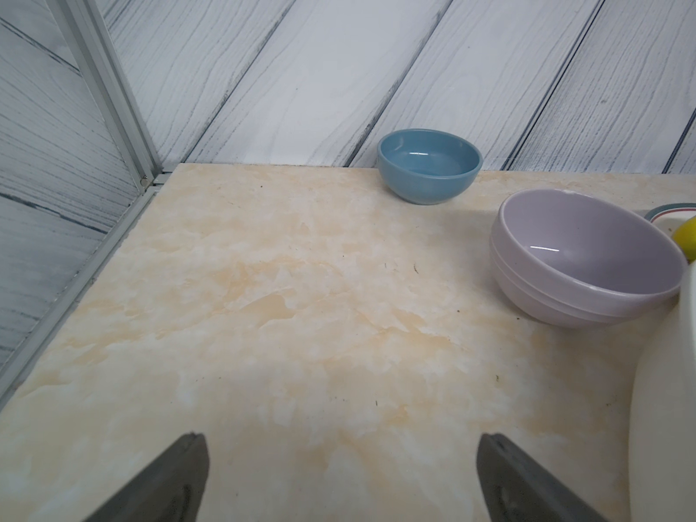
> Along the line the hand is pointing, how far ahead of the fingertips does the lilac bowl at (583, 262) lie?
16.2 cm
> If the gripper were to line up with the lilac bowl at (583, 262), would it shift left or right?
Right
> whats the distance to the blue bowl at (429, 165) from the gripper fingers
36.2 cm
